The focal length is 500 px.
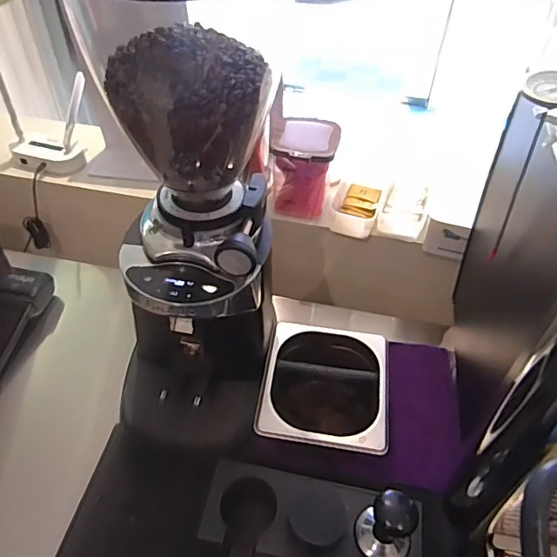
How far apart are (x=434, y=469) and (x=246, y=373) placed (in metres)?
0.285

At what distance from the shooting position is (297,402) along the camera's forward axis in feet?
2.190

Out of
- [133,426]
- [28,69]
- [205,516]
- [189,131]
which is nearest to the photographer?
[189,131]

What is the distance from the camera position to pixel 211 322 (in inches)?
26.17

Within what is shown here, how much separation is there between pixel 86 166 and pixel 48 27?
85.3cm

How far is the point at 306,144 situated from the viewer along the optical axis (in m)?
0.807

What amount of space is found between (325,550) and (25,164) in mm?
847

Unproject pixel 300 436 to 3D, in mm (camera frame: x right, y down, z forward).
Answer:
(27, 190, 606)

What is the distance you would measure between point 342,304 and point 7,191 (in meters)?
0.752

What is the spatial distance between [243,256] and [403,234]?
39.5 centimetres

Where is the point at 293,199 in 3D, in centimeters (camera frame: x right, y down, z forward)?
(2.6, -13.3, 84.4)

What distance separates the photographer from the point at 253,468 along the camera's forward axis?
0.584m

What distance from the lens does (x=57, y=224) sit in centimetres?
102.0

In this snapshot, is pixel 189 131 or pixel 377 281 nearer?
pixel 189 131

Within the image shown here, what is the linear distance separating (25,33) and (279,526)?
5.009 ft

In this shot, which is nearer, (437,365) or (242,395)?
(242,395)

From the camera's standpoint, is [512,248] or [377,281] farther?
[377,281]

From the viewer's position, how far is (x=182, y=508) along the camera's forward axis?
62.0 centimetres

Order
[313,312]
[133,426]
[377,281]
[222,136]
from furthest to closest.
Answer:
[313,312], [377,281], [133,426], [222,136]

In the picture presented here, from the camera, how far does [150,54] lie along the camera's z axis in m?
0.476

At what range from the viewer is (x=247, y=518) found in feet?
1.901

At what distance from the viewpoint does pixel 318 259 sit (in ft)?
2.979

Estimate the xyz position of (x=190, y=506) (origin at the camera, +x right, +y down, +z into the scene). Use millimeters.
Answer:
(-109, 280, 619)
